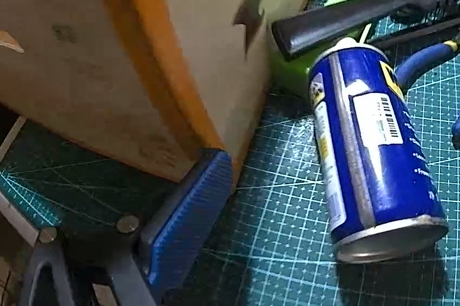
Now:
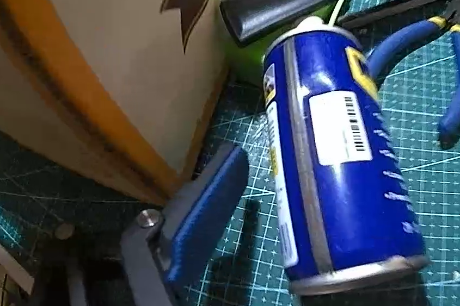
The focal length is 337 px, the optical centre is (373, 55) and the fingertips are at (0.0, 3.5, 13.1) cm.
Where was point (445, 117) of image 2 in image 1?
[457, 123]
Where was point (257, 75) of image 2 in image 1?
[302, 84]
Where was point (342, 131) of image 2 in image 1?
[380, 122]
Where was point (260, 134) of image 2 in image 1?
[302, 134]
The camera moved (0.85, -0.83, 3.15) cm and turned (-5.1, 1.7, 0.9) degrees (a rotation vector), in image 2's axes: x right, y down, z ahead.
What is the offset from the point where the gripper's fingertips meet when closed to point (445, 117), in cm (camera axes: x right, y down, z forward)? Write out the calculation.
Same point in image 1: (457, 123)
Lens distortion: small
With the camera's turn undone = (457, 123) rotated by (5.1, -1.7, -0.9) degrees = (446, 91)
Shift in y = 91 - 117 = -26 px
Pixels from centre = 91 - 55 = 36 px
Depth = (focal length × move down - pixels from centre × move ahead) / shift = (337 × (-0.83) - 36 × 3.15) / (-26) = (-279.71 - 113.4) / (-26) = -393.11 / (-26) = 15.1 cm
Right of the camera = (x - centre x) × depth / focal length = (445 - 373) × 15.1 / 337 = 3.2 cm
Down from the camera = (y - centre y) × depth / focal length = (117 - 55) × 15.1 / 337 = 2.8 cm
Offset = (right, down, depth) - fingertips = (3.2, 2.8, 15.1) - (0.0, 3.5, 13.1) = (3.2, -0.7, 2.0) cm
Between the fingers? no
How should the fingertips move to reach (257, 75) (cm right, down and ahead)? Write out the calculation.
Same point in image 1: (302, 84)
Lens distortion: too large to triangulate
Depth ≈ 15.0 cm
Right of the camera ≈ -5.4 cm
Down from the camera ≈ 0.9 cm
Offset = (right, down, depth) - fingertips = (-5.4, 0.9, 15.0) - (0.0, 3.5, 13.1) = (-5.4, -2.6, 1.9) cm
Between the fingers? no
